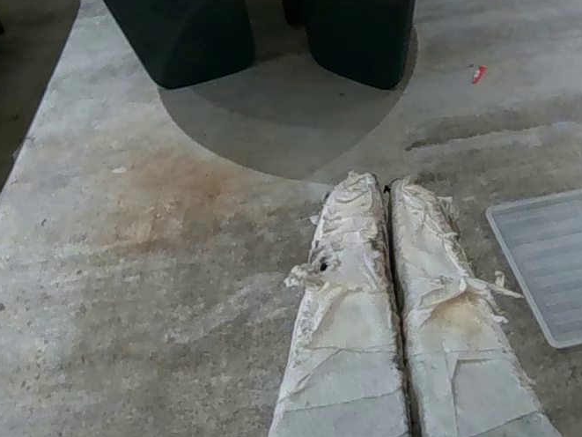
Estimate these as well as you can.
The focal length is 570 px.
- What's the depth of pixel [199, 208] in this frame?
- About 1045 mm.
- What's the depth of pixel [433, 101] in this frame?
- About 1144 mm.
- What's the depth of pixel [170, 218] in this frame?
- About 1039 mm.
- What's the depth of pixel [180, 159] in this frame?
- About 1148 mm.
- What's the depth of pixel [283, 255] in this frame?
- About 937 mm.
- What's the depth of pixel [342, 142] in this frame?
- About 1103 mm.
